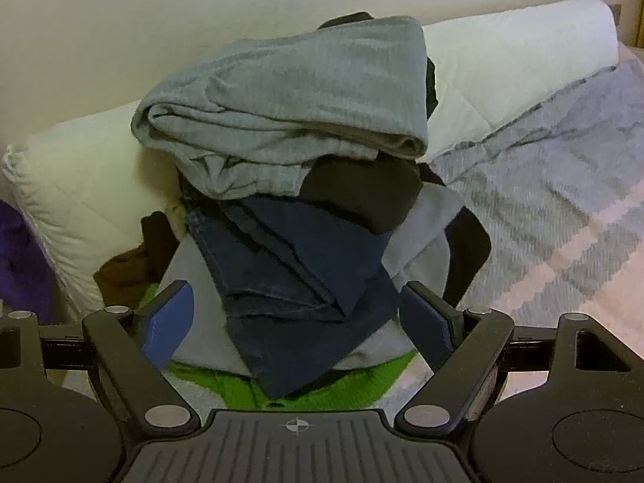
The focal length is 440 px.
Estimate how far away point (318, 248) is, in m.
0.482
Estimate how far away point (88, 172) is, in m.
0.597
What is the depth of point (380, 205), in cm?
49.9
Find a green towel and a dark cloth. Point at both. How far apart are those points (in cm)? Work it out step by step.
Green towel: pixel (358, 389), depth ≈ 48.8 cm
Dark cloth: pixel (305, 287), depth ≈ 47.7 cm
Offset in the image plane ≈ 14.8 cm
Depth offset = 48.8 - 47.7 = 1.1 cm
Straight-line distance = √(offset in the image plane² + depth offset²) = √(14.8² + 1.1²) = 14.8 cm
